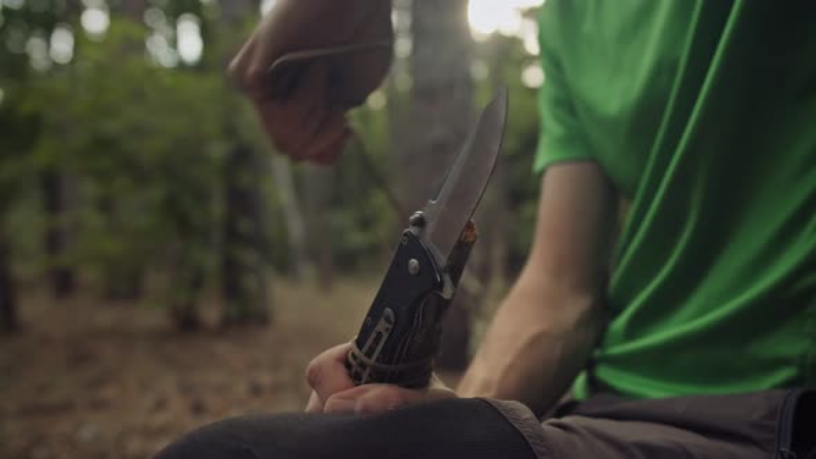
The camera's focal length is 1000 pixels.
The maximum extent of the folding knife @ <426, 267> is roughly 7.1 inches.
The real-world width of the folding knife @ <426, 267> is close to 1.5 inches.
